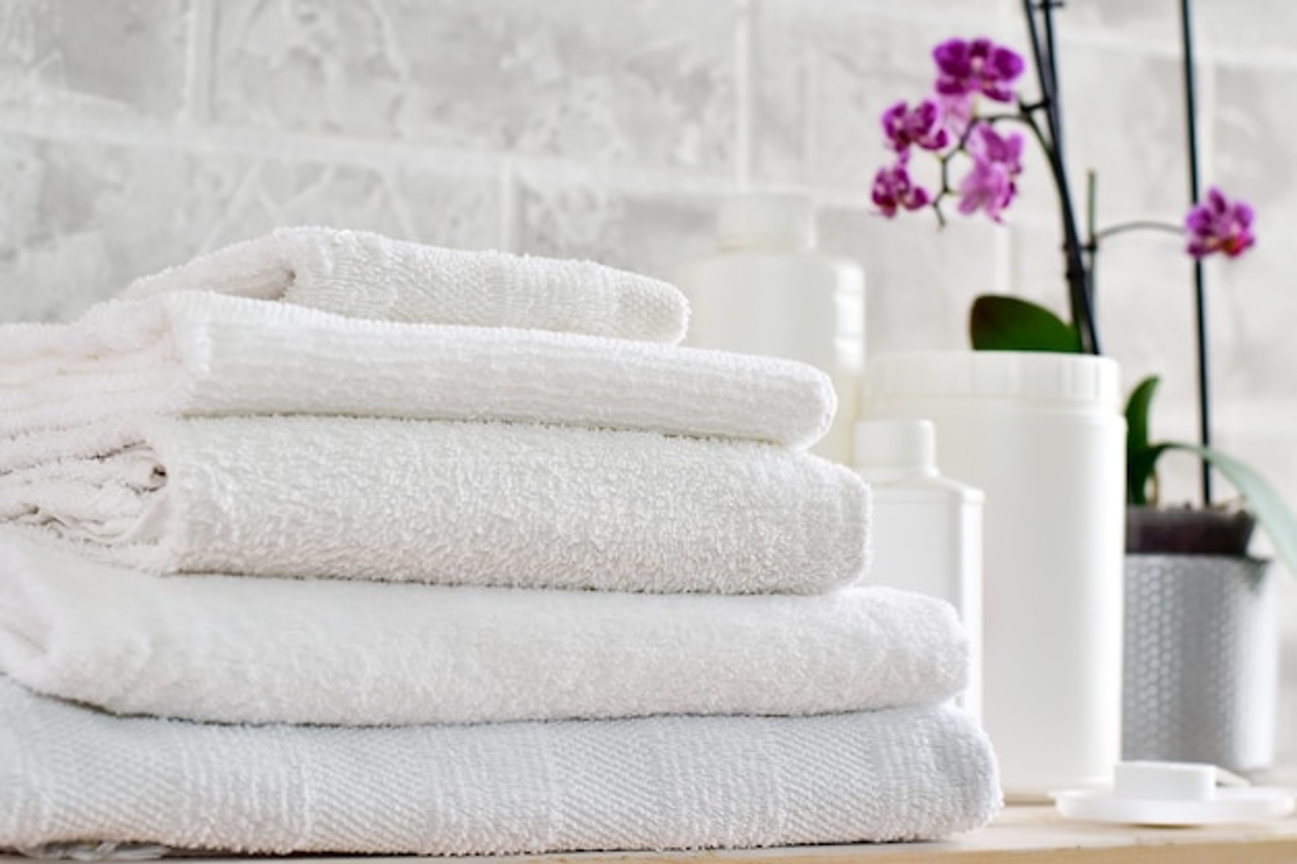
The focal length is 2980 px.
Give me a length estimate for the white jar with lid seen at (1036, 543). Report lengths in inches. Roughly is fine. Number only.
7
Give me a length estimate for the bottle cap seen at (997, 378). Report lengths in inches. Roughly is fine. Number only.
4
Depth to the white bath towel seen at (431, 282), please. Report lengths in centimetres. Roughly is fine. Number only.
103
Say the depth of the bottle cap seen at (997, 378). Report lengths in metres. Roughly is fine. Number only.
1.23
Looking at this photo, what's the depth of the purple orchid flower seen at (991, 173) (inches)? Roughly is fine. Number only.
54
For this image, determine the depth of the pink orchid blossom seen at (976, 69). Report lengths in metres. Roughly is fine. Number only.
1.35
